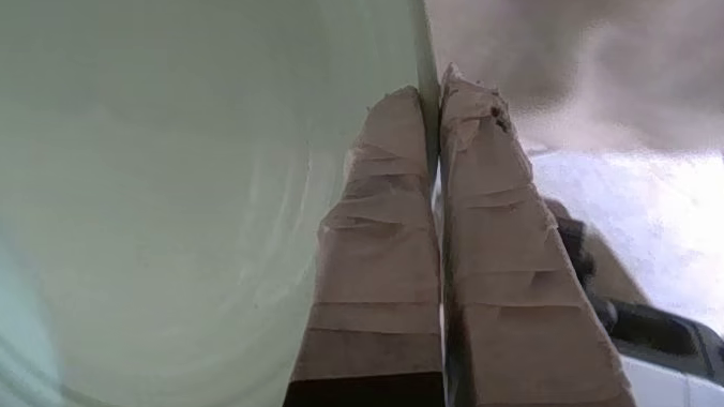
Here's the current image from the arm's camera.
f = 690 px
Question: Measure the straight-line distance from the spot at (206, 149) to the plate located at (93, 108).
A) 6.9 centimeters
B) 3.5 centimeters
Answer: B

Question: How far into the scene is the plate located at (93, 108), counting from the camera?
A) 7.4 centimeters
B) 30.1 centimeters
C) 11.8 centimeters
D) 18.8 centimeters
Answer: D

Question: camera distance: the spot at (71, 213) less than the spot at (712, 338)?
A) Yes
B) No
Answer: A

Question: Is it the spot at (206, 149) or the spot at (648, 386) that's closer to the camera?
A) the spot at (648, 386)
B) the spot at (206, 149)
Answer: B

